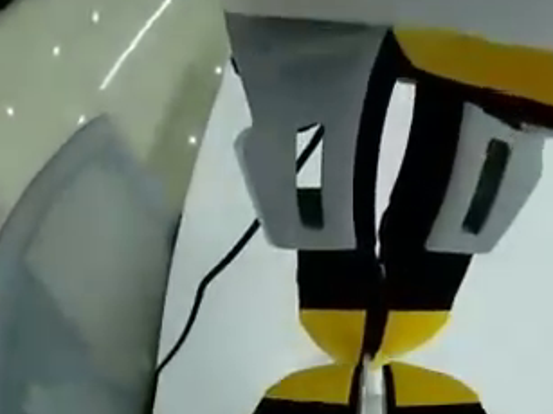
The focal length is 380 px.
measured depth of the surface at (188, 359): 35.7 centimetres
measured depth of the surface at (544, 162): 63.0 centimetres
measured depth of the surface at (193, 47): 217.5 centimetres
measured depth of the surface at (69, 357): 29.8 centimetres
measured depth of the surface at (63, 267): 31.8 centimetres
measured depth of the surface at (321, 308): 11.6 centimetres
